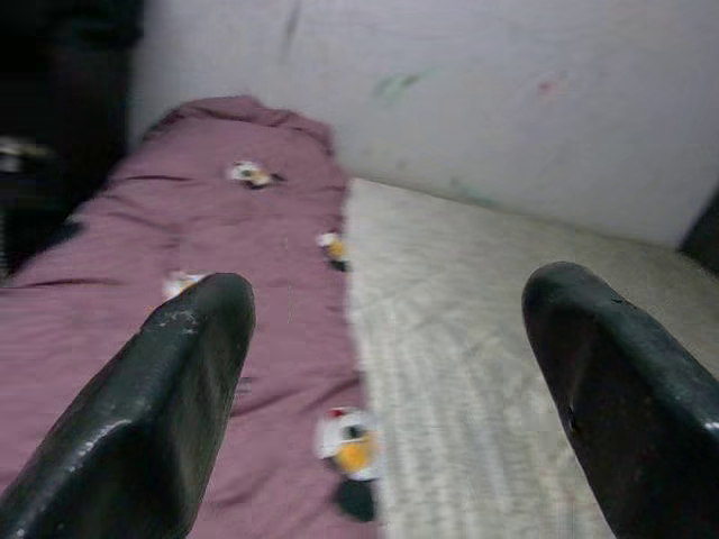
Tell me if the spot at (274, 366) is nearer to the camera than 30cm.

no

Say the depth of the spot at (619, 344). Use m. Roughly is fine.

around 0.07m

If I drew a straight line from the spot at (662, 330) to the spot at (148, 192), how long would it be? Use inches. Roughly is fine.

around 37in

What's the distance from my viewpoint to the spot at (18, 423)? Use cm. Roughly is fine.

around 44cm

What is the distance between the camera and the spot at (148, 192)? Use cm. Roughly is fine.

around 88cm

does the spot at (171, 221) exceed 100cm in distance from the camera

no

